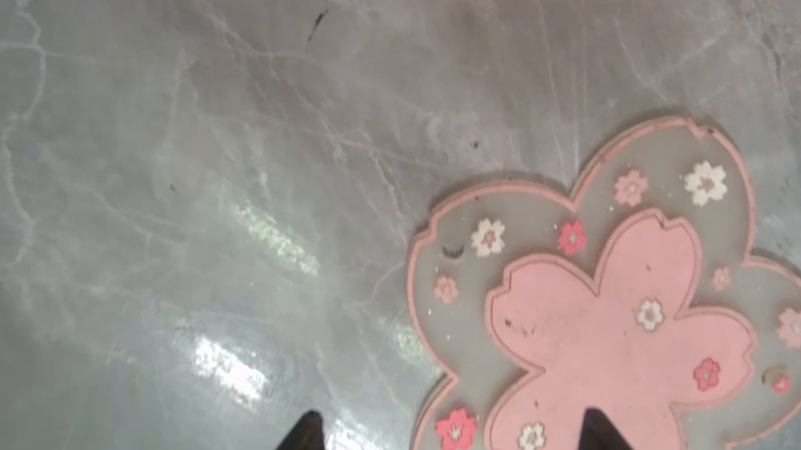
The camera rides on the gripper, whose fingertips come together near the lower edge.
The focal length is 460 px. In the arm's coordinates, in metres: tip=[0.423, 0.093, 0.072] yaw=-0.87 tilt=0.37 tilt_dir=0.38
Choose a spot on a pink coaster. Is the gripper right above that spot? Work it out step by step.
Pink coaster: pixel (604, 298)
Going straight down, the gripper lands at: (428, 319)
Gap right in the picture: about 0.061 m
Gap up in the picture: about 0.004 m
Picture right, in the arm's axes = (cos(yaw), sin(yaw)) = (cos(-0.87), sin(-0.87)) = (0.645, -0.764)
Picture up, in the arm's axes = (-sin(yaw), cos(yaw)) = (0.764, 0.645)
Move = gap right * picture right + gap up * picture up = 0.061 * (0.645, -0.764) + 0.004 * (0.764, 0.645) = (0.042, -0.044) m
New position = tip + move = (0.423, 0.093) + (0.042, -0.044) = (0.465, 0.049) m
Length of the move = sqrt(0.042^2 + (-0.044)^2) = 0.061 m
Lined up (within 0.02 m)? 0.061 >= 0.02, so no
